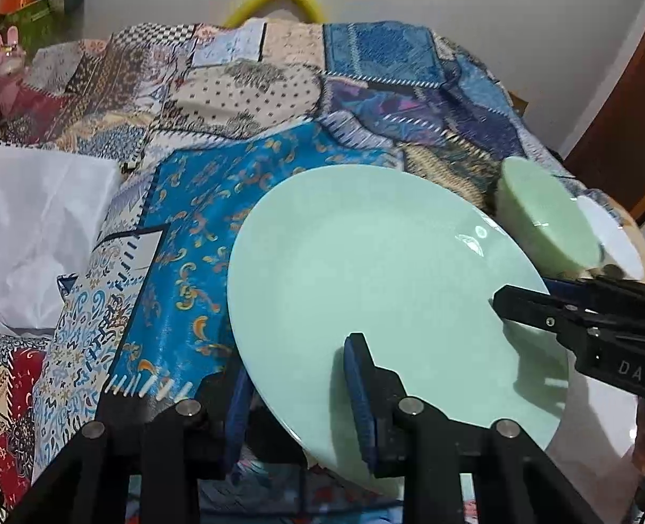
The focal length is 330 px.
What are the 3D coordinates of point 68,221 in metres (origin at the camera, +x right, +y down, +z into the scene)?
(-0.326, -0.053, 0.324)

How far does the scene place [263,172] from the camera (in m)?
0.249

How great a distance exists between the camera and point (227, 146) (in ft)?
0.938

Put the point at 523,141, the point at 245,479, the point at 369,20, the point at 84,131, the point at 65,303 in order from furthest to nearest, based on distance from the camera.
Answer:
1. the point at 369,20
2. the point at 523,141
3. the point at 84,131
4. the point at 65,303
5. the point at 245,479

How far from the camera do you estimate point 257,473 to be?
0.135 meters

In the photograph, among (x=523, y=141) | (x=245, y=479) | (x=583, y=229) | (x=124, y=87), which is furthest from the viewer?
(x=124, y=87)

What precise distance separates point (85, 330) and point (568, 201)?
507 mm

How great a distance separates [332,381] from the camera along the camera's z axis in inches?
4.40

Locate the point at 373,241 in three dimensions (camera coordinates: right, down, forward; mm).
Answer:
(25, -10, 160)

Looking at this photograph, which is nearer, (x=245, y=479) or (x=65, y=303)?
(x=245, y=479)

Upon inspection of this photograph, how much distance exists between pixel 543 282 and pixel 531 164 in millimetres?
199

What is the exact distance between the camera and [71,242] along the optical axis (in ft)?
1.058

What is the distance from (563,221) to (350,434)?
0.354 meters

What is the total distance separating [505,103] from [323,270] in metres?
0.777

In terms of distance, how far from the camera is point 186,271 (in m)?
0.190

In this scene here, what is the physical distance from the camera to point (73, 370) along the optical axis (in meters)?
0.183

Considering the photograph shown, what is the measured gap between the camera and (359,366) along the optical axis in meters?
0.096

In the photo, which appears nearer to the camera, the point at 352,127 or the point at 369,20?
the point at 352,127

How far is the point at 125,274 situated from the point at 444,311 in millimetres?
234

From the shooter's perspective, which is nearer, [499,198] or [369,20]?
[499,198]

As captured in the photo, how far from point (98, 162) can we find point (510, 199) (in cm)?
49.6

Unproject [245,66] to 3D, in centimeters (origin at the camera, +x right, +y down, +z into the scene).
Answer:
(-11.8, -31.2, 44.2)

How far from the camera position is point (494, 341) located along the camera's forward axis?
0.151m
